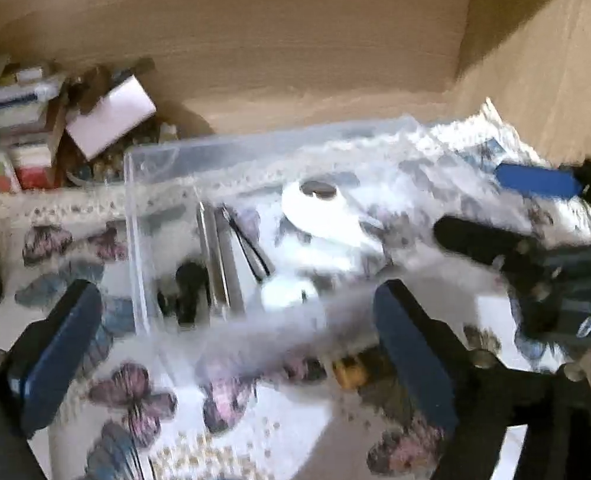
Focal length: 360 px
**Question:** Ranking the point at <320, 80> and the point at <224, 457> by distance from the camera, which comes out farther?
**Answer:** the point at <320, 80>

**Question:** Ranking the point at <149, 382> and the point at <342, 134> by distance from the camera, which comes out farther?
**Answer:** the point at <342, 134>

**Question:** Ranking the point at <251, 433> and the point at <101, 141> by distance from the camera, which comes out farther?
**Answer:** the point at <101, 141>

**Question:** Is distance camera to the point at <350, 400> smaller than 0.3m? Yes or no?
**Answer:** yes

